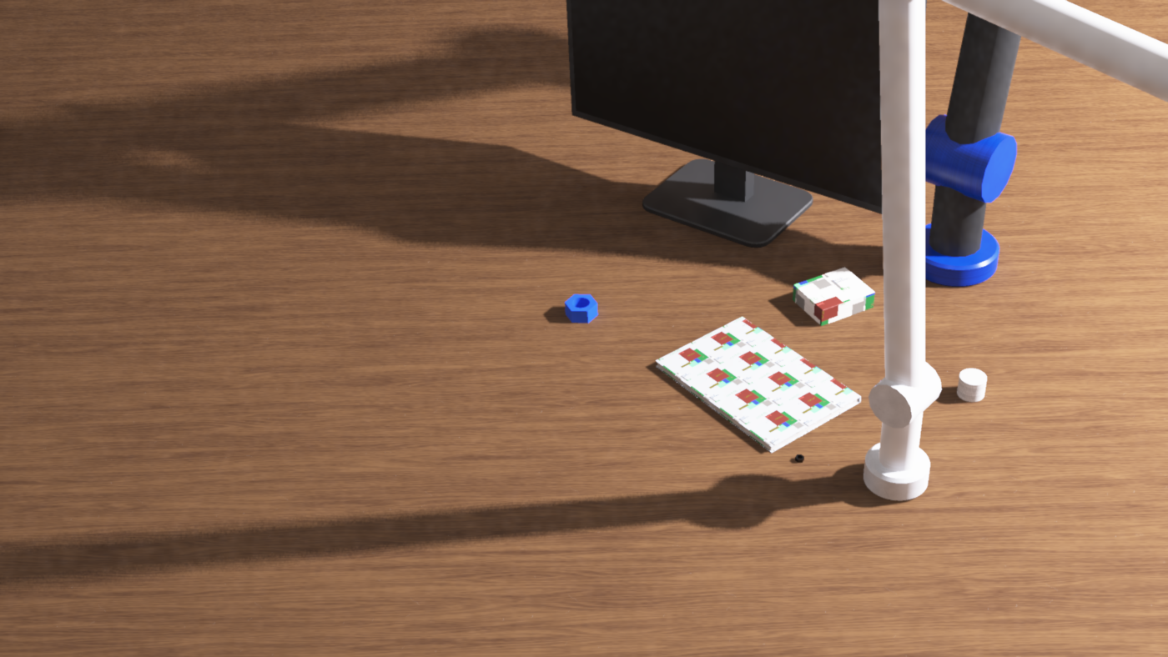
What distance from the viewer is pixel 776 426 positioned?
188.1cm

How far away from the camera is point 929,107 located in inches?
99.62

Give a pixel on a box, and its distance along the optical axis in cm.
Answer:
(833, 296), 206.7 cm

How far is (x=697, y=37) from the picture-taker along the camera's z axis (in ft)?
7.156

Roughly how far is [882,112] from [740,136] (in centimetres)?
69.5

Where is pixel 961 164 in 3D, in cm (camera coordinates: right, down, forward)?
(49.9, -21.6, 201.9)

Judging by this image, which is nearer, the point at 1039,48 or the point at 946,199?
the point at 946,199

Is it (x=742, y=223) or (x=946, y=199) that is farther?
(x=742, y=223)

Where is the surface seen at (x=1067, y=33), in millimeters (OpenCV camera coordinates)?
(425, -259, 1344)

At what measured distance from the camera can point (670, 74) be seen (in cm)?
224.6

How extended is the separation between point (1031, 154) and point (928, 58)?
353mm

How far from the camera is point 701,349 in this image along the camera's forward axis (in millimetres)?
2011

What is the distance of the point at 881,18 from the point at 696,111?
77.9cm

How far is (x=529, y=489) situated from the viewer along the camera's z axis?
71.70 inches

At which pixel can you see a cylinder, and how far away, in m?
(971,385), 1.904 m

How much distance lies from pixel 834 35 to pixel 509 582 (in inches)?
33.94

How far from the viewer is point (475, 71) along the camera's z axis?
106.33 inches

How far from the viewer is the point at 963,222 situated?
2.083m

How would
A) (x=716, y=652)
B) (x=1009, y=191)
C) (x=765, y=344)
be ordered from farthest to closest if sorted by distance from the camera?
(x=1009, y=191)
(x=765, y=344)
(x=716, y=652)
